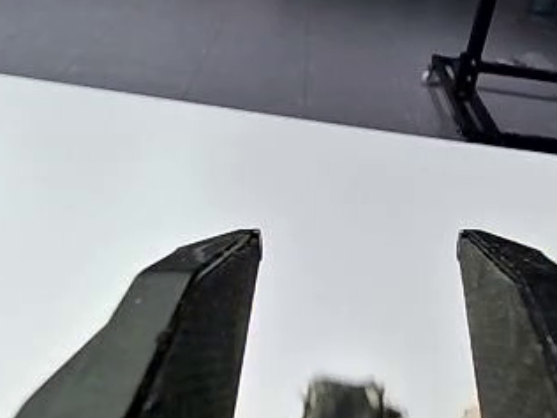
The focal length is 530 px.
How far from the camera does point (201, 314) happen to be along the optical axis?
0.076 metres

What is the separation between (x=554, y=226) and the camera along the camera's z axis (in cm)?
36.3

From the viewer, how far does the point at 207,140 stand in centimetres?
42.5

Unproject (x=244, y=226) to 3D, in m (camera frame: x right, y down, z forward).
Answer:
(-0.020, 0.011, 0.342)

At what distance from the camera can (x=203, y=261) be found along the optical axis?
8.2cm

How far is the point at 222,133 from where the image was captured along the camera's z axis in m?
0.439

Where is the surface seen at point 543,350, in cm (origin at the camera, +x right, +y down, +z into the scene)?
(3.2, 1.7, 6.0)

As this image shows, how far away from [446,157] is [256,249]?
36.9 centimetres

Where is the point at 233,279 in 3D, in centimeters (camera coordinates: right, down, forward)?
(-0.7, 1.1, 8.8)

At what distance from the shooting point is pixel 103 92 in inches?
18.64

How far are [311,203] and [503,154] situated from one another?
201 mm

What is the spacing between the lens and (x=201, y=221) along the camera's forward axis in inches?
13.50

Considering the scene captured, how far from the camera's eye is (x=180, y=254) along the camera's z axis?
3.40 inches

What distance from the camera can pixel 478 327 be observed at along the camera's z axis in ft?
0.283
